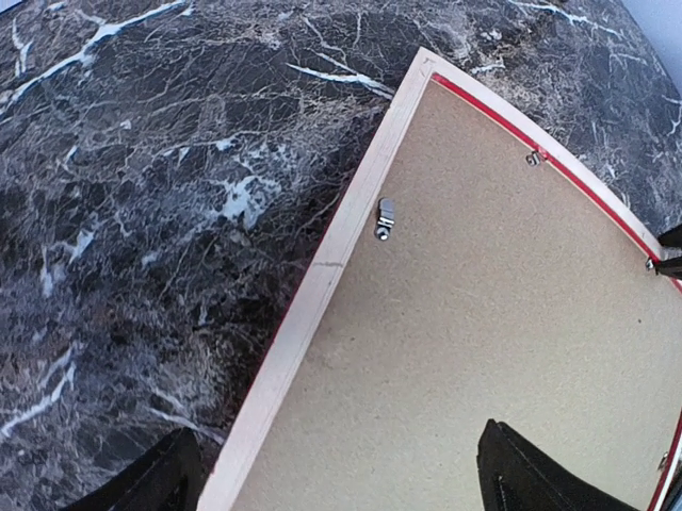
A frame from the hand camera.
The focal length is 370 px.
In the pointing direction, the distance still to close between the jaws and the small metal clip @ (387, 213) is 0.13 meters.
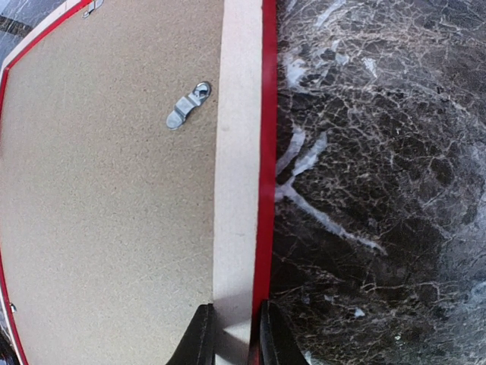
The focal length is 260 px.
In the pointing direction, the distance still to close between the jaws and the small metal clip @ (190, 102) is 0.04 meters.
